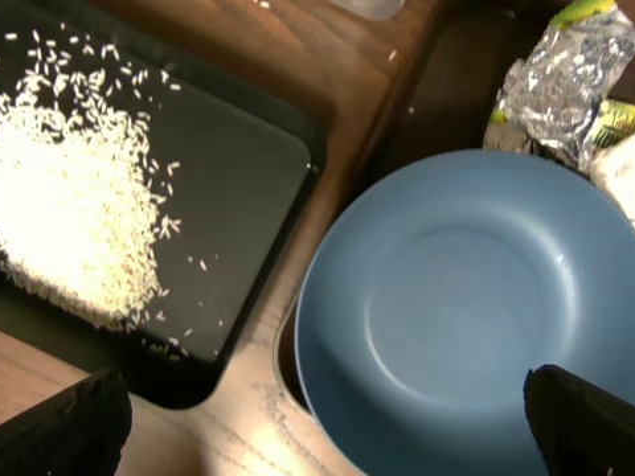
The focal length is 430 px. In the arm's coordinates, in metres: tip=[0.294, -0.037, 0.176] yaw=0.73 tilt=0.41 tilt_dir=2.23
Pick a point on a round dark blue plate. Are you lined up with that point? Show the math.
Round dark blue plate: pixel (482, 279)
Going straight down, the gripper lands at: (315, 289)
Error right in the picture ≈ 0.108 m
Error up in the picture ≈ 0.000 m
Picture right, in the arm's axes = (cos(yaw), sin(yaw)) = (cos(0.73), sin(0.73)) = (0.745, 0.667)
Picture up, in the arm's axes = (-sin(yaw), cos(yaw)) = (-0.667, 0.745)
Move = error right × picture right + error up × picture up = 0.108 × (0.745, 0.667) + 0.000 × (-0.667, 0.745) = (0.080, 0.072) m
Goal = tip + move = (0.294, -0.037) + (0.080, 0.072) = (0.374, 0.035) m
Distance to move = √(0.080² + 0.072²) = 0.108 m
Lined up (within 0.02 m)? 0.108 ≥ 0.02, so no
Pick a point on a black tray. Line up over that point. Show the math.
Black tray: pixel (244, 140)
Going straight down, the gripper lands at: (315, 289)
Error right in the picture ≈ -0.045 m
Error up in the picture ≈ 0.087 m
Picture right, in the arm's axes = (cos(yaw), sin(yaw)) = (cos(0.73), sin(0.73)) = (0.745, 0.667)
Picture up, in the arm's axes = (-sin(yaw), cos(yaw)) = (-0.667, 0.745)
Move = error right × picture right + error up × picture up = -0.045 × (0.745, 0.667) + 0.087 × (-0.667, 0.745) = (-0.092, 0.035) m
Goal = tip + move = (0.294, -0.037) + (-0.092, 0.035) = (0.202, -0.002) m
Distance to move = √((-0.092)² + 0.035²) = 0.098 m
Already lined up (within 0.02 m)? 0.098 ≥ 0.02, so no
